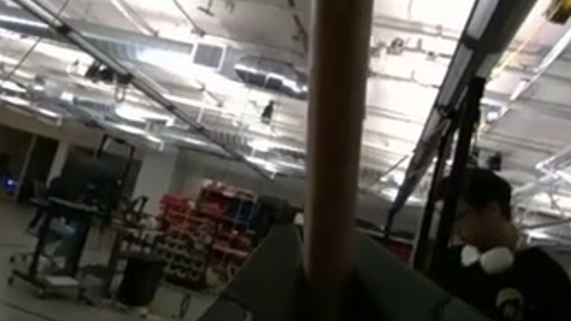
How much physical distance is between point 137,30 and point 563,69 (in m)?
3.724

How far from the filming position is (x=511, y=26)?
223.2cm

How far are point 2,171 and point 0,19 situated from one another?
146.7cm

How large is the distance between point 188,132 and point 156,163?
0.465 m

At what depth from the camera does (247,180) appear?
5.859 metres

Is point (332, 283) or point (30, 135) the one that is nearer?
point (332, 283)

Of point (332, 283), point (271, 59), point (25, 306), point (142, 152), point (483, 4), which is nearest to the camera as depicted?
point (332, 283)

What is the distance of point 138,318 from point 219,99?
2271mm

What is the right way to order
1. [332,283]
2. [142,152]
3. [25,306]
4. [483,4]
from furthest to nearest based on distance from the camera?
[142,152] → [25,306] → [483,4] → [332,283]

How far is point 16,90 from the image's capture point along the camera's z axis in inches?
216.49

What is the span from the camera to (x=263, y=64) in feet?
17.350

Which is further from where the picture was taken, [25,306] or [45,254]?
[45,254]

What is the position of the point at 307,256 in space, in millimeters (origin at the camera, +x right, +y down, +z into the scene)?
(3, 14, 85)

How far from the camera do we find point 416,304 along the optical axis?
73 millimetres

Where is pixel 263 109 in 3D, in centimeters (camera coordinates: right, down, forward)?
(-23.6, -52.7, 579.0)

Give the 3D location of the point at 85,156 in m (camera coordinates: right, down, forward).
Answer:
(-1.973, -0.043, 5.469)

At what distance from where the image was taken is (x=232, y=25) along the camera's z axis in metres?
4.849

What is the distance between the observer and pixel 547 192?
5.608 m

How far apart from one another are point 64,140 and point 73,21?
1.195 metres

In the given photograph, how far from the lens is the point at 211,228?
18.722ft

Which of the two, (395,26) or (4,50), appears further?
(4,50)

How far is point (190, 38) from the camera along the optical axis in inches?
209.86

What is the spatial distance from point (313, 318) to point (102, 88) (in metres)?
5.902
